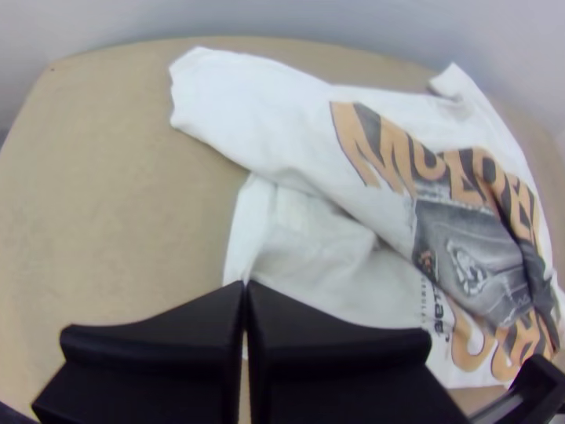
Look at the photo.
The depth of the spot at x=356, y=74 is 33 centimetres.
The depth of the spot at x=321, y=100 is 25 centimetres.
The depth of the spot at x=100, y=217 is 21 centimetres.
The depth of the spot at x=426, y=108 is 32 centimetres.
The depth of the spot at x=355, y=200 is 20 centimetres.
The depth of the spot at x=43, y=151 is 23 centimetres.
